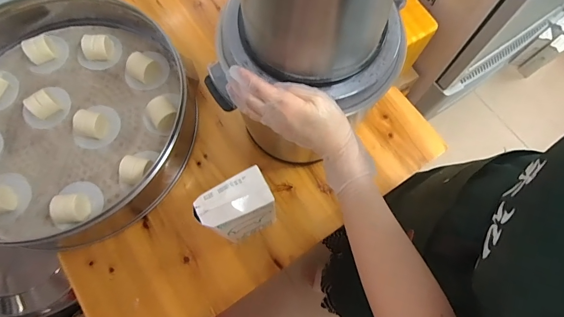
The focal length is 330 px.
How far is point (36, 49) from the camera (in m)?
0.68
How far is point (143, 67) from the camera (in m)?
0.68
